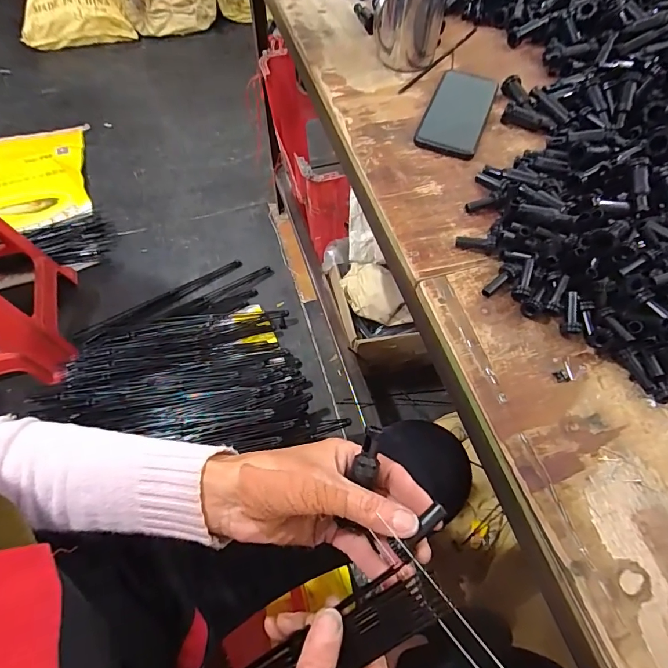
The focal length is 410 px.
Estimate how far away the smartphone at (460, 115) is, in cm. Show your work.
Edges: (469, 73), (441, 153)
Physical size across the view ≈ 10.7 cm
Apparent size = √((469 - 441)² + (153 - 73)²) = 85 px
Depth = focal length · physical size / apparent size = 410 · 10.7 / 85 = 51.6 cm
